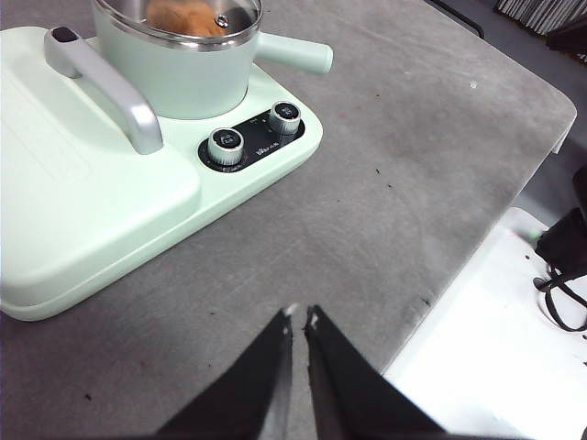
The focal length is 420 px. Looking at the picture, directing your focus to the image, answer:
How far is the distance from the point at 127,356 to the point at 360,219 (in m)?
0.28

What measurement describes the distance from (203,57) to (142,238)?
0.17 metres

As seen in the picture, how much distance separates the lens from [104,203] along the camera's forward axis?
309mm

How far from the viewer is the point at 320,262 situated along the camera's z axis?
432mm

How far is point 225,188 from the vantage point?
38.6cm

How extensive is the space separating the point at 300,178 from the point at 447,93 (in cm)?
35.4

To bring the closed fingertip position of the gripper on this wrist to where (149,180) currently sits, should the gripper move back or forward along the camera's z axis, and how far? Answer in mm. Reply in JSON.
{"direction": "forward", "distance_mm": 207}

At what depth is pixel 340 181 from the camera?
1.674 feet

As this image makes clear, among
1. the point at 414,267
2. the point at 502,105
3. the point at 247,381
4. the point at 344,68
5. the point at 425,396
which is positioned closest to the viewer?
the point at 247,381

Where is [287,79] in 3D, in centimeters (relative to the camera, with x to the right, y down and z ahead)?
(-1.9, -20.5, 60.6)

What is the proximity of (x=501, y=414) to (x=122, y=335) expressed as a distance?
0.34m

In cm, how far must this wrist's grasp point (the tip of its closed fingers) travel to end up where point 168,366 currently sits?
25.3

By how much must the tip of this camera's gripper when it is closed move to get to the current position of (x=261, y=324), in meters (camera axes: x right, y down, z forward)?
(-0.036, 0.065, 0.252)

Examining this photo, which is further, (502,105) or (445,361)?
(502,105)

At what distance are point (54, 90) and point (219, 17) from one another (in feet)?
0.53

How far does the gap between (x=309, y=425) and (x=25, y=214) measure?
0.26m

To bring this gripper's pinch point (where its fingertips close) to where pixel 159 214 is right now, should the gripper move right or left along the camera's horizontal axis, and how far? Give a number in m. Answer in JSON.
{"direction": "left", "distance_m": 0.110}

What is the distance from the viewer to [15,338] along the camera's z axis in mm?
319

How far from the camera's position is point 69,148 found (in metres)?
0.33

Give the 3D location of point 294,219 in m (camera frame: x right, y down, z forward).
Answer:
(-0.006, -0.001, 0.456)

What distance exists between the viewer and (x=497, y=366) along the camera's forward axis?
40.9 cm

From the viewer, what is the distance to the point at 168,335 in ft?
1.15

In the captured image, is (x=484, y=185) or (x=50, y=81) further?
(x=484, y=185)

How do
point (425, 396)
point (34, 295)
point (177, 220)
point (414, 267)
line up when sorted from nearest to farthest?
point (34, 295)
point (177, 220)
point (425, 396)
point (414, 267)

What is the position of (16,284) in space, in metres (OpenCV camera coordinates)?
(-0.182, 0.041, 0.268)

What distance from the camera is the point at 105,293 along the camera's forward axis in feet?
1.17
